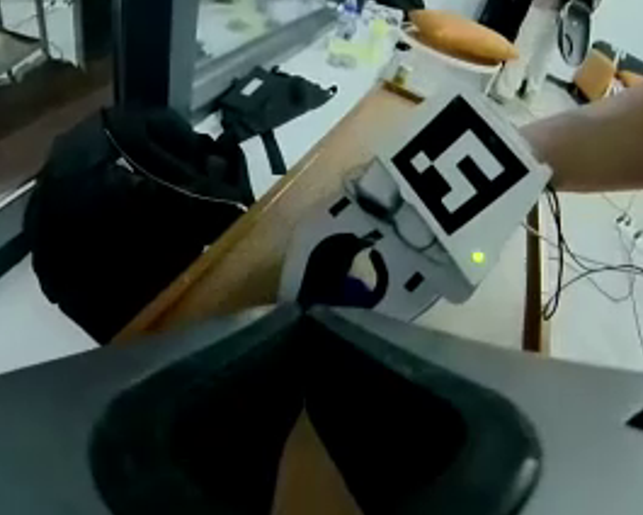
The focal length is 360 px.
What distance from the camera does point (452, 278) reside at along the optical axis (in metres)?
0.21

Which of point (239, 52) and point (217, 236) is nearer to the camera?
point (217, 236)

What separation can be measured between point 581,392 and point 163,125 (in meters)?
0.62

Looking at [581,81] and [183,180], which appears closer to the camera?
[183,180]

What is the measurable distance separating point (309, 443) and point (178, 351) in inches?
7.70

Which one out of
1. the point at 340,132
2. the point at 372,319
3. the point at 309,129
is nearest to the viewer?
the point at 372,319

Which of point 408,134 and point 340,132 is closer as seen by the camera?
point 408,134

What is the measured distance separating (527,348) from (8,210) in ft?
2.36

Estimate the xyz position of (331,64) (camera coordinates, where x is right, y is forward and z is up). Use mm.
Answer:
(45, 1245, 718)

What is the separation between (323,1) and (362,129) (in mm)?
1662

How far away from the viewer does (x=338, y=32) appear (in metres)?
1.29

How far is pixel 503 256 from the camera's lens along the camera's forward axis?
15.88 inches

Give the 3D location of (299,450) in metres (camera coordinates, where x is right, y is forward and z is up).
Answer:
(-0.012, 0.241, -0.125)

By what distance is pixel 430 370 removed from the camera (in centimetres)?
7.5

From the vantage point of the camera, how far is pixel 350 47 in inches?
50.63

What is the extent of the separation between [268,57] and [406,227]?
110.1 cm

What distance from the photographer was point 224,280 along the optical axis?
0.28 metres

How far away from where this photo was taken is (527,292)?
377 mm

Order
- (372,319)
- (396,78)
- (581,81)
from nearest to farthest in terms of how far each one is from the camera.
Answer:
1. (372,319)
2. (396,78)
3. (581,81)

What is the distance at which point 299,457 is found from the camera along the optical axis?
9.40 inches

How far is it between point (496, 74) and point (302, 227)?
1.98 m

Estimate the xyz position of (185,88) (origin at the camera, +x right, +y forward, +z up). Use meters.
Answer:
(-0.261, 0.613, 0.309)

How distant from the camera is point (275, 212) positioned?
0.34 metres
